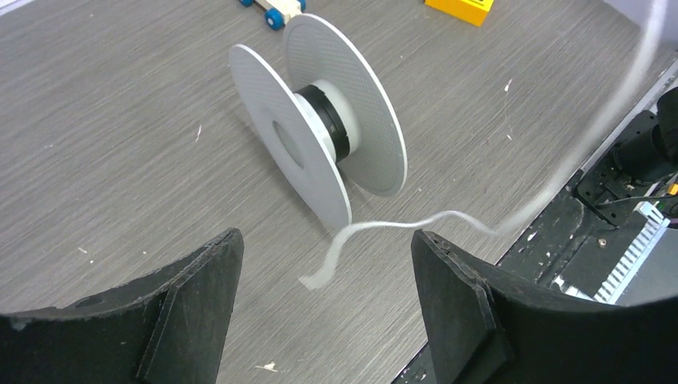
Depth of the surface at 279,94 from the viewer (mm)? about 257 mm
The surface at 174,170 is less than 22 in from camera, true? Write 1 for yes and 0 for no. 1
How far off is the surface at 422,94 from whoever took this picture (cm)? about 49.3 cm
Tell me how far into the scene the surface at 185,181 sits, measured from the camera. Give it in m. about 0.420 m
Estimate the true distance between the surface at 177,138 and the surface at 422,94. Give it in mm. about 337 mm
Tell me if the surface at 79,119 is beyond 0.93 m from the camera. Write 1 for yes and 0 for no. 0
